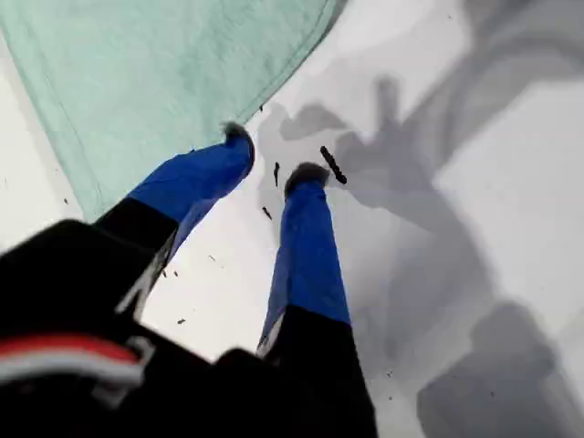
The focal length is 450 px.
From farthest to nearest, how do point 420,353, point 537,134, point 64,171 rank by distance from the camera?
1. point 64,171
2. point 420,353
3. point 537,134

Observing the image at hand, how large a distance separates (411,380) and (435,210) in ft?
0.217

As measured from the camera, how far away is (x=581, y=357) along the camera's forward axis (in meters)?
0.127

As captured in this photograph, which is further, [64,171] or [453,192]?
[64,171]

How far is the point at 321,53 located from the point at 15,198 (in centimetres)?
29.4

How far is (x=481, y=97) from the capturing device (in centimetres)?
12.4

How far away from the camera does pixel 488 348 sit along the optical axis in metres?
0.144

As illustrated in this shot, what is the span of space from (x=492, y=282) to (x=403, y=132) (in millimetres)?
53

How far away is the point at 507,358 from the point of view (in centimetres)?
14.1

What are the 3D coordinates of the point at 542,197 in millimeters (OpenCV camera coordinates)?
(68, -6, 122)

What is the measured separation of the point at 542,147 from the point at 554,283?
0.038 meters

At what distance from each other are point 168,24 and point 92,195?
0.408 feet

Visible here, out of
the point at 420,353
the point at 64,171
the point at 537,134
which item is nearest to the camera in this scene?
the point at 537,134

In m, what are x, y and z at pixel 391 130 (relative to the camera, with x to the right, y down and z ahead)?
(0.033, -0.028, 0.143)

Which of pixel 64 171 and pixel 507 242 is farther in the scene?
pixel 64 171

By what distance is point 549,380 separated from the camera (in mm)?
134

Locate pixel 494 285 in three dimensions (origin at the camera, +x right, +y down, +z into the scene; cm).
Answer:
(6.2, 2.0, 13.7)

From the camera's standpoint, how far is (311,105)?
0.159 m

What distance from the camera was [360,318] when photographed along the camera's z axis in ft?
0.565

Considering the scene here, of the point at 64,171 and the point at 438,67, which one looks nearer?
the point at 438,67

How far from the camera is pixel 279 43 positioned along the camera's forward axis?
0.534 feet

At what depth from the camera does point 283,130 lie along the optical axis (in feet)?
0.562
